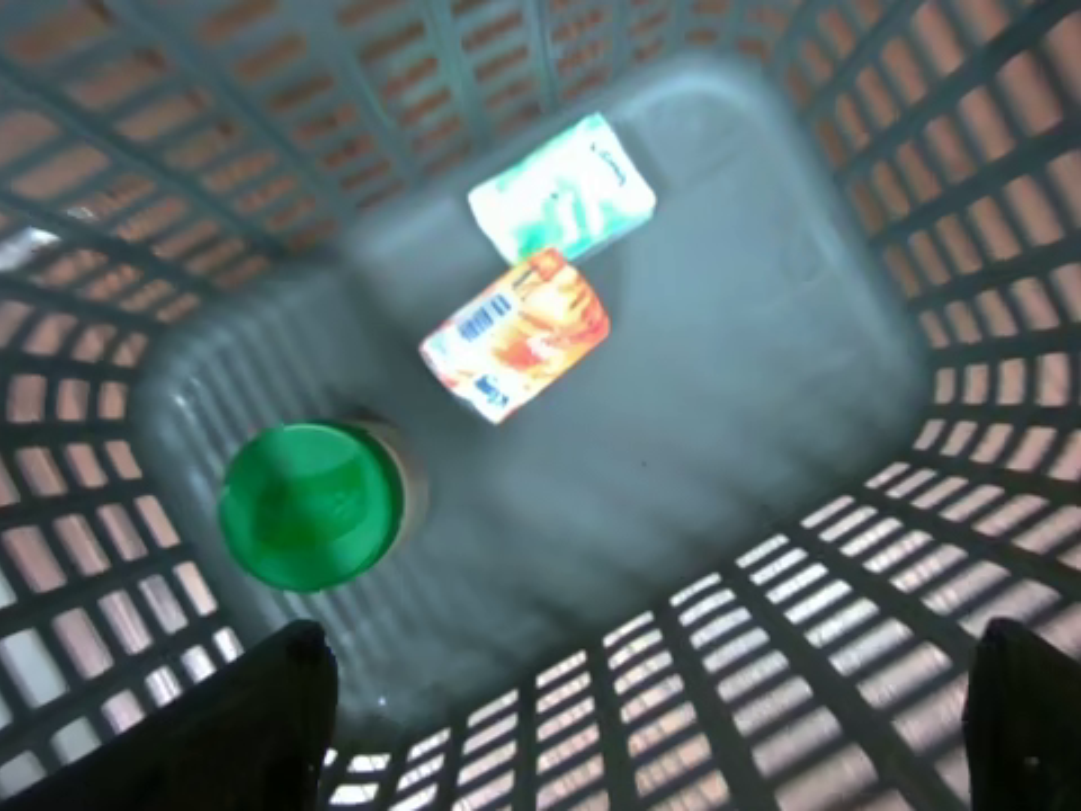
Grasp planning: width of the green-lidded jar? 2.7 inches.
What's the z-distance of the green-and-white packet seen at [561, 190] from the camera? 13.3 inches.
How far into the scene is the orange packet seen at [514, 334], counting from the camera? 12.5 inches.
